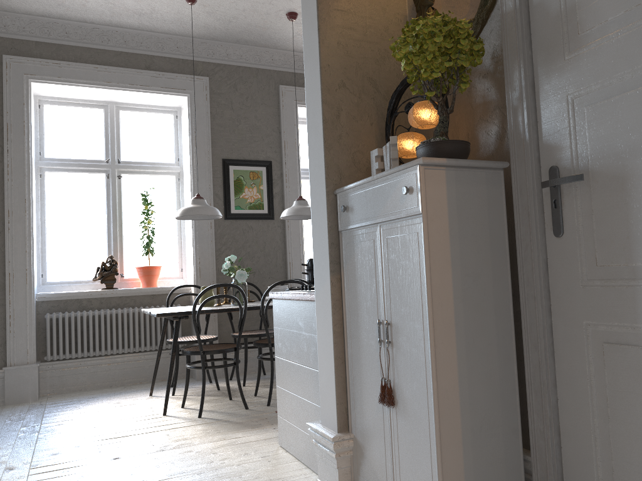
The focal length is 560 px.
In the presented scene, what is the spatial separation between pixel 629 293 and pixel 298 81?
5.01 metres

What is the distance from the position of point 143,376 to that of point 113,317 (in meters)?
0.65

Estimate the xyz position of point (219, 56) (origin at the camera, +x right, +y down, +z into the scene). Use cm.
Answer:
(-128, -187, 564)

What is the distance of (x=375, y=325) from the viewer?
206 centimetres

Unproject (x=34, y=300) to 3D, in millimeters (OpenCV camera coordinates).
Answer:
(-2669, 514, 4768)

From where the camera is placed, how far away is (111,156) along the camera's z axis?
548cm

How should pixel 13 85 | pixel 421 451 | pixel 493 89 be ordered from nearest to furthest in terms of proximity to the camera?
pixel 421 451, pixel 493 89, pixel 13 85

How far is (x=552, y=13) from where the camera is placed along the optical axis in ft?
5.83

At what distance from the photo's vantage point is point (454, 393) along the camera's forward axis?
1.75m

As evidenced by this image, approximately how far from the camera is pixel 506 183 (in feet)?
6.60

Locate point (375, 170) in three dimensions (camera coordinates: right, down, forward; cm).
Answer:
(12, -28, 224)

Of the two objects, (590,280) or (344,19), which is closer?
(590,280)

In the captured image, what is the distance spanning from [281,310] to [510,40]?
5.85 ft

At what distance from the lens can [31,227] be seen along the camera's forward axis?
15.7ft

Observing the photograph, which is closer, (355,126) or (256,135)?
(355,126)

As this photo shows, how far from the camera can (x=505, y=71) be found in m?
1.93

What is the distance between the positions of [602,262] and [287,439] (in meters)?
1.98

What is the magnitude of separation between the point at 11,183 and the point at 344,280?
150 inches

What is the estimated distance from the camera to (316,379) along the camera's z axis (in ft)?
8.49

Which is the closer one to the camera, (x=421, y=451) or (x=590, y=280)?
(x=590, y=280)

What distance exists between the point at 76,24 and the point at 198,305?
9.02ft

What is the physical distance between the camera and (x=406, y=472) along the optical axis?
1882 millimetres

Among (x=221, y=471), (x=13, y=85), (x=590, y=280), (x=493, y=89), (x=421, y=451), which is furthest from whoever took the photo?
(x=13, y=85)
